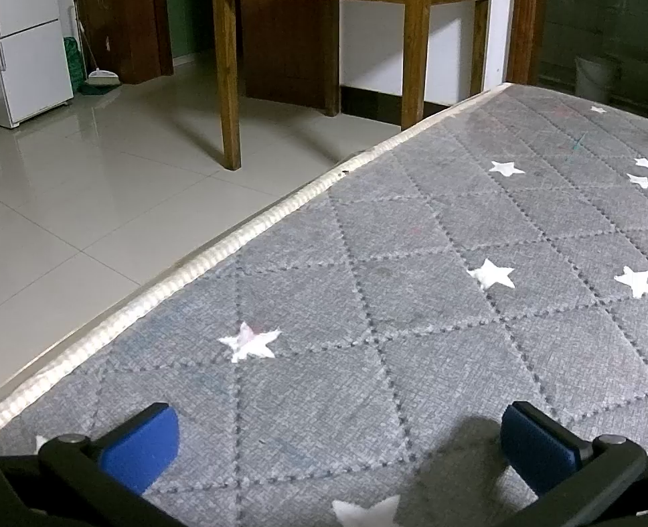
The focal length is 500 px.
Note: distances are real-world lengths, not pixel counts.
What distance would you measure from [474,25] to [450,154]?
5.873 ft

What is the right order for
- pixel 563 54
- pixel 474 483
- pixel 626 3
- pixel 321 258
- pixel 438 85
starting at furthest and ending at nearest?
pixel 563 54, pixel 626 3, pixel 438 85, pixel 321 258, pixel 474 483

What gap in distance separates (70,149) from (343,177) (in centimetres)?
234.4

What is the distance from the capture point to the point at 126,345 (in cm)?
18.8

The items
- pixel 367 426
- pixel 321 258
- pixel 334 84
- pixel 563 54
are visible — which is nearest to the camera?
pixel 367 426

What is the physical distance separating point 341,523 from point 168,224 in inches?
60.07

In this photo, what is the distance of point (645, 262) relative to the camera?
0.23 meters

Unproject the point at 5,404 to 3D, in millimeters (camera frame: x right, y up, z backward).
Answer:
(-124, -52, -161)

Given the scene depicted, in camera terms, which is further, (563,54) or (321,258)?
(563,54)

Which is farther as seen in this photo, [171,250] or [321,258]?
[171,250]

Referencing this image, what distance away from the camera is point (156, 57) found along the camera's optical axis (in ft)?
10.26

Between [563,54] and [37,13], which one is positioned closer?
[37,13]

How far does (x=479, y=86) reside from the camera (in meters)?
1.93

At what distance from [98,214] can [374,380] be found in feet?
5.54

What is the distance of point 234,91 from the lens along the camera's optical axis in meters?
1.71

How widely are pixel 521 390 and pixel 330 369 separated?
6.9 cm

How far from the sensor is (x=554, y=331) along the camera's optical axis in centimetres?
18.8

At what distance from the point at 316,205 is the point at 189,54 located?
3.70m

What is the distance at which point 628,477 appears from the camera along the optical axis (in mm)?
71

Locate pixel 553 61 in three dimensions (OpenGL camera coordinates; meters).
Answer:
(1.559, 1.420, -3.025)

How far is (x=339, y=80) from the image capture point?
7.536 feet

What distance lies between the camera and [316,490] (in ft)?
0.45

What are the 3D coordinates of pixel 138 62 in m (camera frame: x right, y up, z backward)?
(-1.272, 1.384, -3.100)
